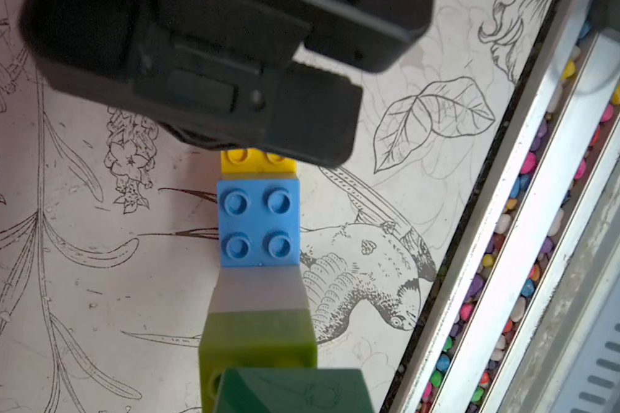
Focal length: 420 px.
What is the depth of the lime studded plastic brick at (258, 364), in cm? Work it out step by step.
True size ≈ 3.2 cm
Edge pixels: (199, 369), (317, 360)
Apparent size = √((317 - 199)² + (369 - 360)²) = 118 px
Depth = focal length · true size / apparent size = 420 · 3.2 / 118 = 11.4 cm
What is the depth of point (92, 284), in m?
0.222
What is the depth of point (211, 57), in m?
0.082
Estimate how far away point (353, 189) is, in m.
0.220
